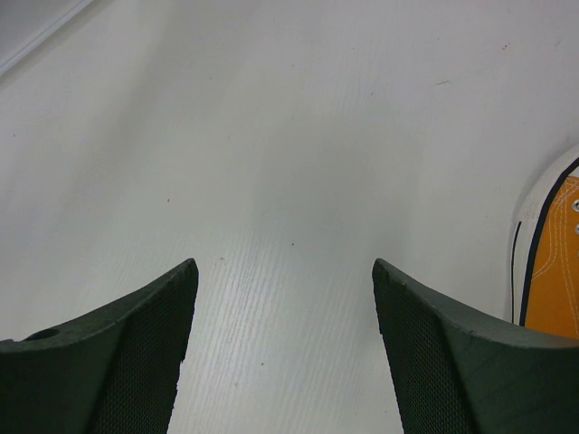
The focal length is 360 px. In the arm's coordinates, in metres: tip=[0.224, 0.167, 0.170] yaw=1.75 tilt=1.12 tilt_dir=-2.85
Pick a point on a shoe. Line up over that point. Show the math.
Shoe: at (545, 240)
Spot straight below the gripper: (326, 287)
Error right in the picture ≈ 0.159 m
Error up in the picture ≈ 0.027 m
Picture right, in the arm's axes = (cos(yaw), sin(yaw)) = (cos(1.75), sin(1.75)) = (-0.178, 0.984)
Picture up, in the arm's axes = (-sin(yaw), cos(yaw)) = (-0.984, -0.178)
Move = error right * picture right + error up * picture up = 0.159 * (-0.178, 0.984) + 0.027 * (-0.984, -0.178) = (-0.055, 0.152) m
Goal = tip + move = (0.224, 0.167) + (-0.055, 0.152) = (0.169, 0.319) m
Length of the move = sqrt((-0.055)^2 + 0.152^2) = 0.162 m
Lined up to begin with (within 0.02 m)? 0.162 >= 0.02, so no
